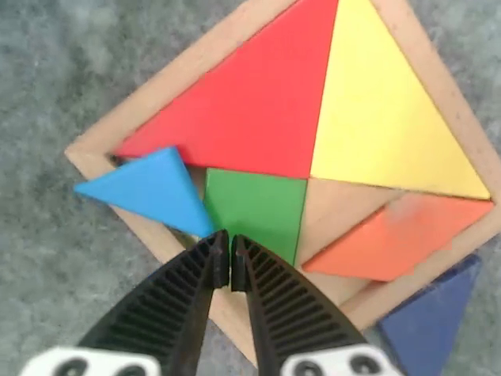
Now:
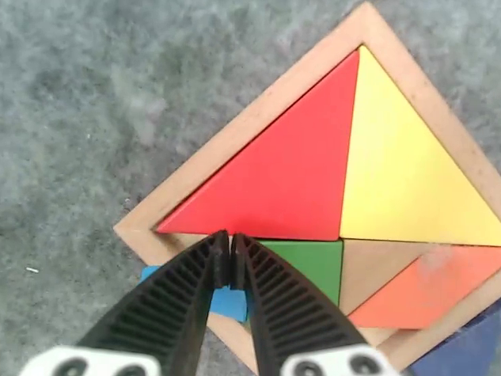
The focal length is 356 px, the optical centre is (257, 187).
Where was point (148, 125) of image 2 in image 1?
[104, 54]
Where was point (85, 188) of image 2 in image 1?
[33, 123]
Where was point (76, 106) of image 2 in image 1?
[23, 29]
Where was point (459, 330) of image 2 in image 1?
[429, 284]
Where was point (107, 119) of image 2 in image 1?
[58, 46]
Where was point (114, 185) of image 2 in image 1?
[65, 120]
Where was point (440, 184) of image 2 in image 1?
[413, 129]
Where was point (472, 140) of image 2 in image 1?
[447, 83]
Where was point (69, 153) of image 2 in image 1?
[15, 83]
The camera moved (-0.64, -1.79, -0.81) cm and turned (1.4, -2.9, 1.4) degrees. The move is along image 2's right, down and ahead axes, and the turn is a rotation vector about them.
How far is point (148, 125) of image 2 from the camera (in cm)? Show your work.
Match in image 1: (104, 54)
Lens distortion: small
Corrected for the turn = (104, 54) rotated by (-1.4, 2.9, -1.4) degrees = (123, 70)
Disparity in y = 70 - 125 = -55 px
Pixels from centre = 70 - 187 = -117 px
Depth = (focal length * move down - pixels from centre * move ahead) / disparity = (356 * (-1.79) - (-117) * (-0.81)) / (-55) = (-637.24 - 94.77) / (-55) = -732.01 / (-55) = 13.3 cm
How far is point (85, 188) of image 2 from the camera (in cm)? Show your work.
Match in image 1: (33, 123)
Lens distortion: small
Corrected for the turn = (33, 123) rotated by (-1.4, 2.9, -1.4) degrees = (57, 139)
Disparity in y = 139 - 188 = -49 px
Pixels from centre = 139 - 187 = -48 px
Depth = (focal length * move down - pixels from centre * move ahead) / disparity = (356 * (-1.79) - (-48) * (-0.81)) / (-49) = (-637.24 - 38.88) / (-49) = -676.12 / (-49) = 13.8 cm
